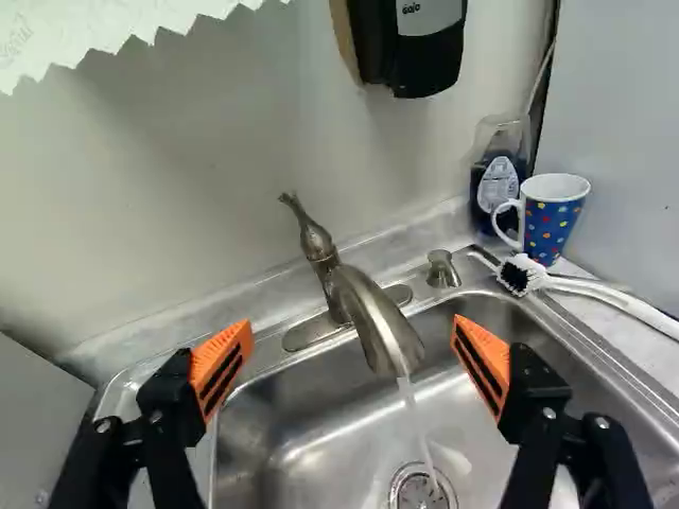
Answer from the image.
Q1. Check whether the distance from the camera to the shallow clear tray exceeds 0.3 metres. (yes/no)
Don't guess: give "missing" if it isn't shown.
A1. missing

Q2. Calculate the distance from point (63,356) to the faucet seen at (365,317). Give it in meters. Tell me briefly. Don't guess: give "missing" if it isn't shown.
A2. Somewhere around 0.605 metres.

Q3. For this image, determine the depth of the white brush. Give it in meters. Tell me briefly. Don't guess: give "missing" if it isn't shown.
A3. Looks like 0.378 metres.

Q4. Point to a drain, then give the depth in meters. Don't guess: give "missing" if it isn't shown.
A4. (422,490), 0.436 metres

Q5. Point to the blue spotted mug. Don't guess: give "missing" if it isn't shown.
A5. (551,224)

